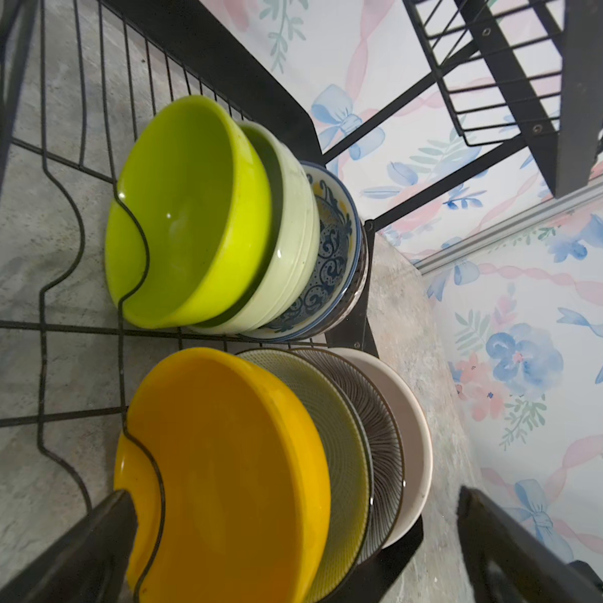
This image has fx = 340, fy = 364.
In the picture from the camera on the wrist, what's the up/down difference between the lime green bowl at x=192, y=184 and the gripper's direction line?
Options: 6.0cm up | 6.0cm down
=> 6.0cm up
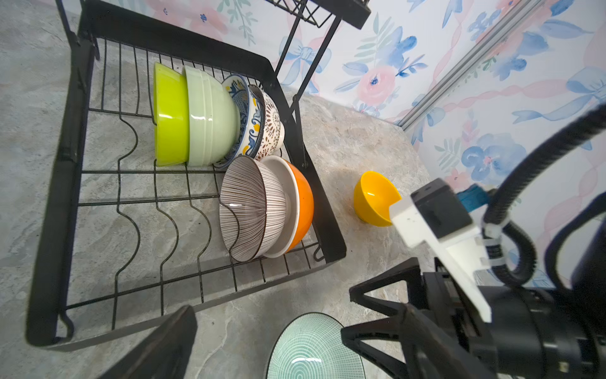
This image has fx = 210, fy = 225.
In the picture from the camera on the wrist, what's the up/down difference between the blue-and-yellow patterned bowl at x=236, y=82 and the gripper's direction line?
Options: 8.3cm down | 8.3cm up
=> 8.3cm up
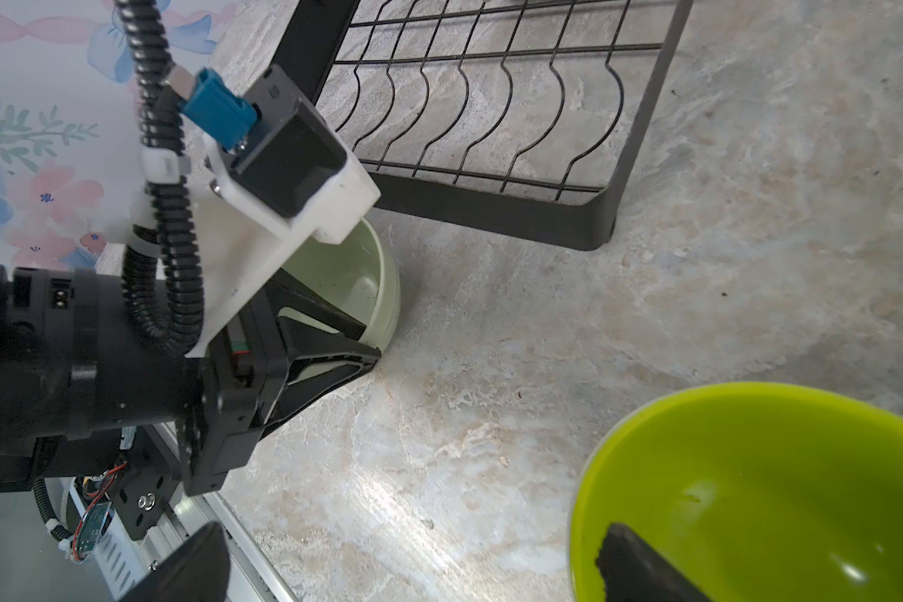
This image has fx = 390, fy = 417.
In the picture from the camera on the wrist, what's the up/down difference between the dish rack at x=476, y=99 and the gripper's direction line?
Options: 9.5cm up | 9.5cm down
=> 9.5cm up
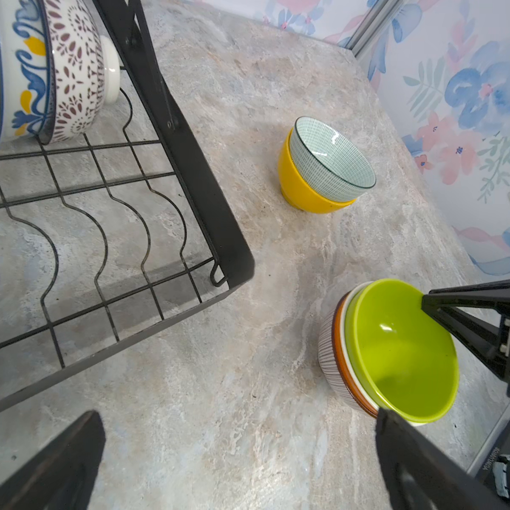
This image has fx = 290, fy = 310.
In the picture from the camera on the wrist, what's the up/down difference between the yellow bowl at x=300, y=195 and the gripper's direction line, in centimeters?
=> 0.3cm up.
